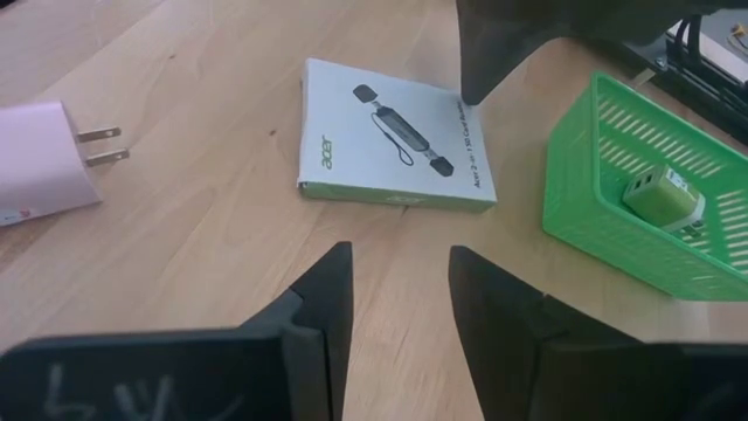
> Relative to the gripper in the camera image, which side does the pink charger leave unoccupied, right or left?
right
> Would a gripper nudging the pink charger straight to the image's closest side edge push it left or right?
left
